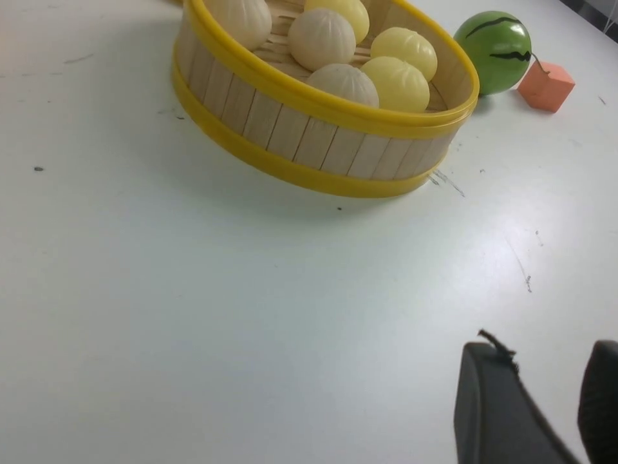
- Looking at this photo, what's the depth of the point at (355, 71)? Report lengths in inches. Digits only.
= 15.0
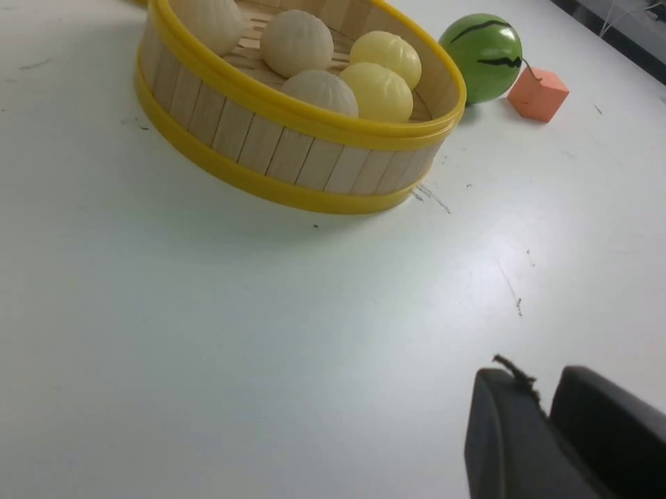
- Looking at this photo, what's the depth of the point at (558, 157)? Report lengths in inches. Digits only.
= 23.4
